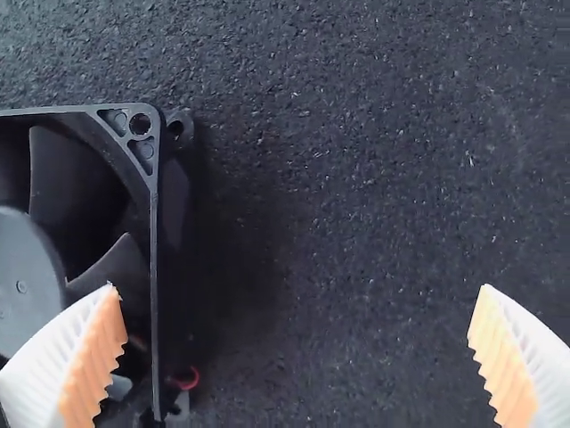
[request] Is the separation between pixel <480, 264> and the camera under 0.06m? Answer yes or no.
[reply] No
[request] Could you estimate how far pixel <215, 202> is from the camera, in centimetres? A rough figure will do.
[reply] Approximately 13cm.
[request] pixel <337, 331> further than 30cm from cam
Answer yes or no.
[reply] No
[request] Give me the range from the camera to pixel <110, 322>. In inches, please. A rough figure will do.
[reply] Its depth is about 4in.
